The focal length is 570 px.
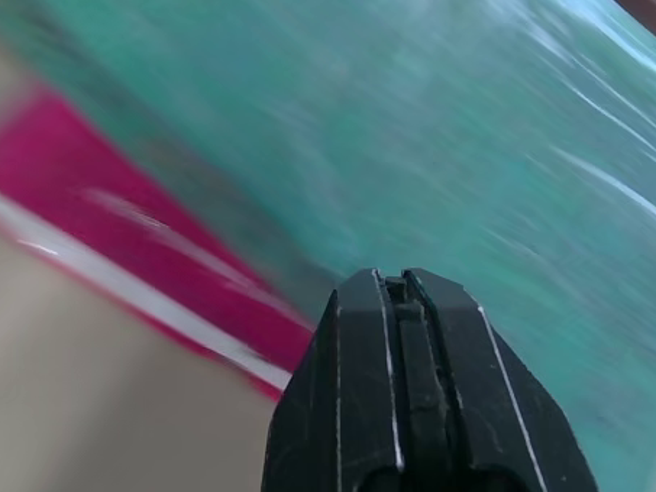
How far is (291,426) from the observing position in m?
0.063

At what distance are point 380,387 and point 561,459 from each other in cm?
2.0

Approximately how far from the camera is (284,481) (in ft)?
0.192

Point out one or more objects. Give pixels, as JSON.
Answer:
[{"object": "book", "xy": [485, 100]}]

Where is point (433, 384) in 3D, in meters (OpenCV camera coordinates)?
(0.012, 0.016, 0.066)

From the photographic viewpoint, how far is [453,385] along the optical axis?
6.4cm

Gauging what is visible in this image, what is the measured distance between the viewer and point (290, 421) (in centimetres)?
6.4

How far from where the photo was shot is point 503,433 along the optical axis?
0.060m

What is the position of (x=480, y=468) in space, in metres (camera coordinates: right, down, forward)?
(0.015, 0.022, 0.057)

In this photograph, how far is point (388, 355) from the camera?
6.9cm

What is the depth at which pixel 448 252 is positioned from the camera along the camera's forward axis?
12.3cm

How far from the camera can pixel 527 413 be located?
0.063 metres
